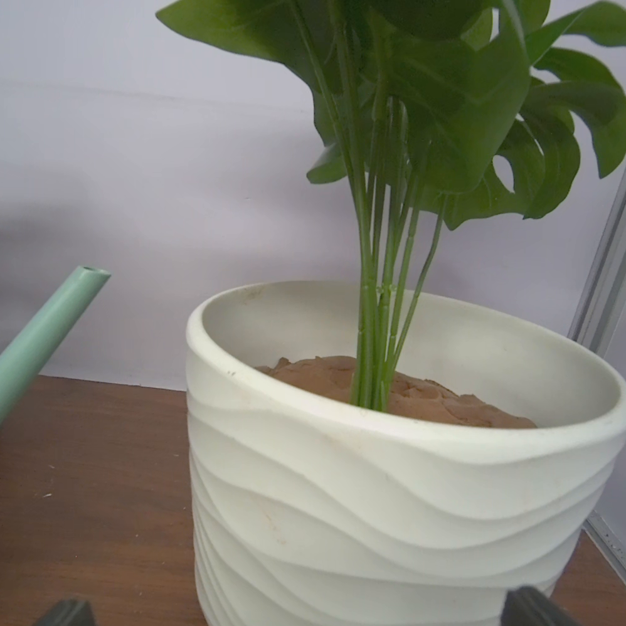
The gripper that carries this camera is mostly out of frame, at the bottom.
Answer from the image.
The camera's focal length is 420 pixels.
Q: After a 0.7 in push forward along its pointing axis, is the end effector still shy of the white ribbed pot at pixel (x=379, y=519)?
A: Yes.
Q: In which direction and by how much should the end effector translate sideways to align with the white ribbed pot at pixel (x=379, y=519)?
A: 1.2 in to the right.
